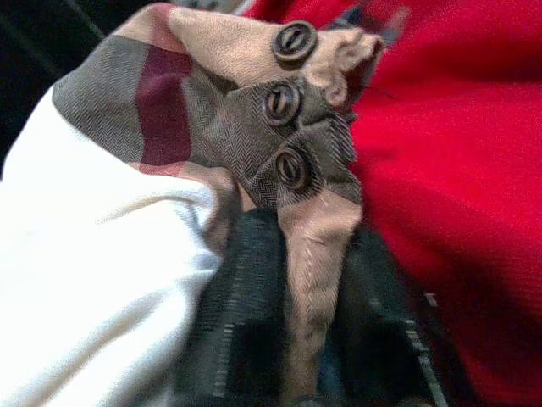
Q1. Let me know the depth of the surface at <312, 123>. Use centimeters. Don't use digits.
A1. seven centimetres

Q2. how far away is the surface at <215, 223> from the camera in this shot
Use centimeters. Don't use digits.
A2. nine centimetres

Q3. How far from the camera would you say the surface at <212, 270> is? Use centimeters. Don't use digits.
A3. seven centimetres

Q4. How far into the scene is the surface at <71, 359>, counting from the camera? Use centimeters. Don't use digits.
A4. six centimetres

Q5. Tell me how far into the scene the surface at <46, 338> sits, measured from the camera. Use centimeters. Don't use digits.
A5. six centimetres

Q6. what is distance between the surface at <215, 223> and the surface at <212, 270>
Use centimeters. Don't use digits.
A6. two centimetres

Q7. What's the length of the vector from the surface at <313, 303> to the surface at <71, 359>? Use centimeters. Don't use digits.
A7. four centimetres

Q8. Measure how far the surface at <312, 123> and the surface at <46, 338> are from each other. Use centimeters. Don't use digits.
A8. six centimetres

